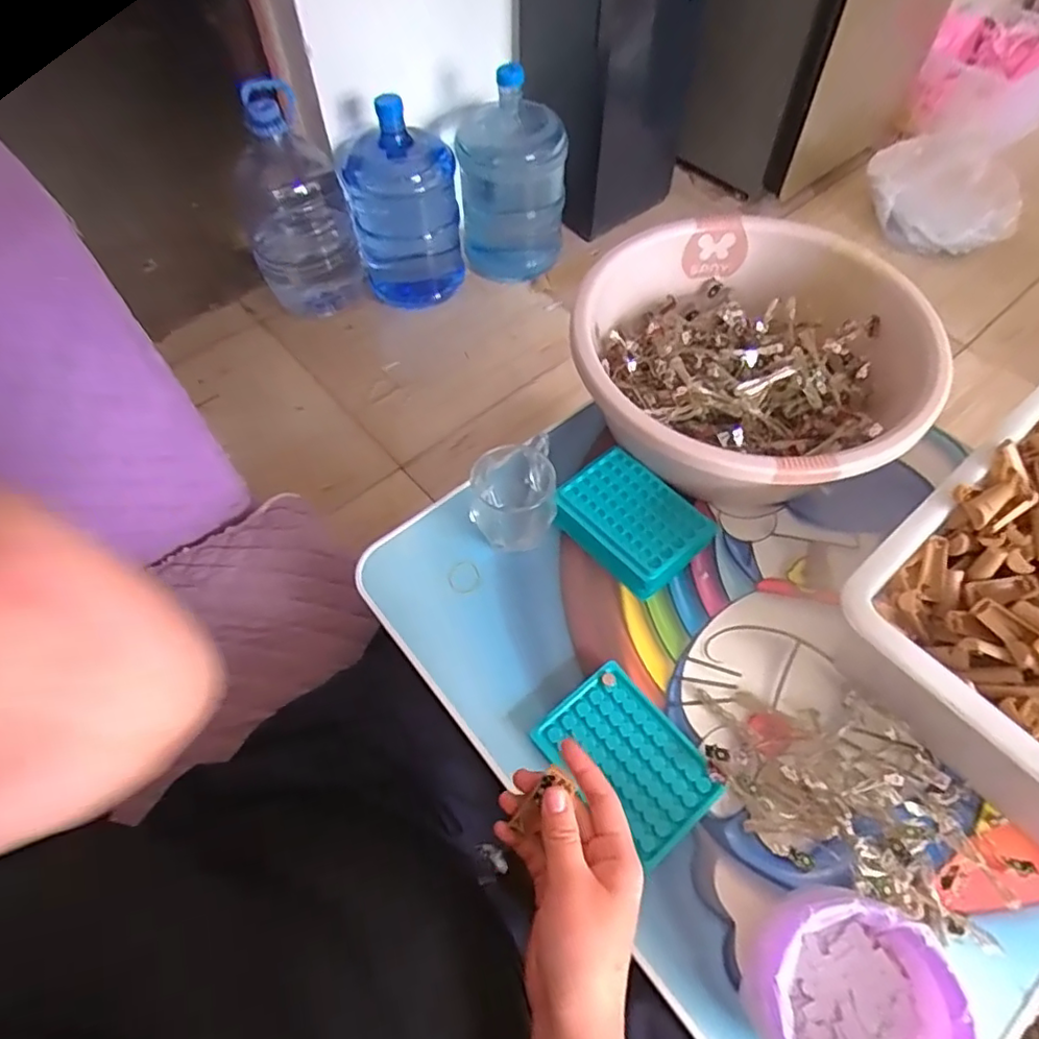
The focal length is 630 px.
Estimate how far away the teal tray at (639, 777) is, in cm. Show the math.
Edge pixels: (569, 694), (691, 829)
Real size: about 14.5 cm
Size in the image = sqrt((691 - 569)^2 + (829 - 694)^2) = 182 px
Depth = focal length * real size / size in the image = 630 * 14.5 / 182 = 50.2 cm
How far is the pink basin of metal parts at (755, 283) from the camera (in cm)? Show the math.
Edge pixels: (571, 357), (953, 357)
Real size: about 37.6 cm
Size in the image = 953 - 571 = 382 px
Depth = focal length * real size / size in the image = 630 * 37.6 / 382 = 62.0 cm
